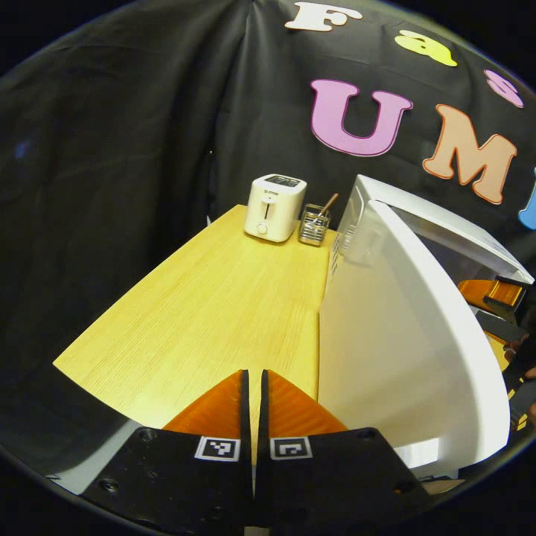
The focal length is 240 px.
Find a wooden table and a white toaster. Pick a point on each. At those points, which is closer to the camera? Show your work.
Wooden table: at (219, 313), depth ≈ 38.3 cm
White toaster: at (274, 206), depth ≈ 56.0 cm
Depths: 38.3 < 56.0
Closer: wooden table
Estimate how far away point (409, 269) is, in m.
0.157
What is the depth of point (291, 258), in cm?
57.3
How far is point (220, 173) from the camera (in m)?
0.780
